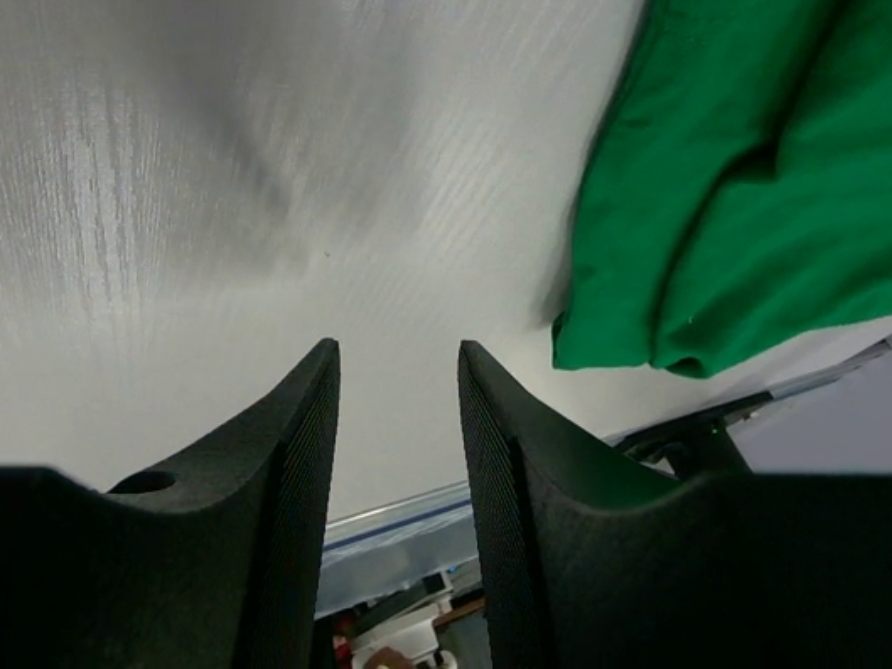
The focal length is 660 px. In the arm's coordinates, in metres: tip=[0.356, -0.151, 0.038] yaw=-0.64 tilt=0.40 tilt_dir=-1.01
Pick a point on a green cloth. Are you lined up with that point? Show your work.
Green cloth: at (764, 201)
Spot straight below the gripper: (356, 256)
Offset right in the image ≈ 0.109 m
Offset up in the image ≈ -0.005 m (measured parallel to the ground, though from here the point appears above the landing spot)
Image right, in the arm's axes = (cos(yaw), sin(yaw)) = (cos(-0.64), sin(-0.64)) = (0.802, -0.597)
Image up, in the arm's axes = (-sin(yaw), cos(yaw)) = (0.597, 0.802)
Move = offset right · image right + offset up · image up = 0.109 · (0.802, -0.597) + (-0.005) · (0.597, 0.802) = (0.084, -0.069) m
Target = tip + move = (0.356, -0.151) + (0.084, -0.069) = (0.440, -0.220) m
Length of the move = √(0.084² + (-0.069)²) = 0.109 m
Lined up (within 0.02 m)? 0.109 ≥ 0.02, so no
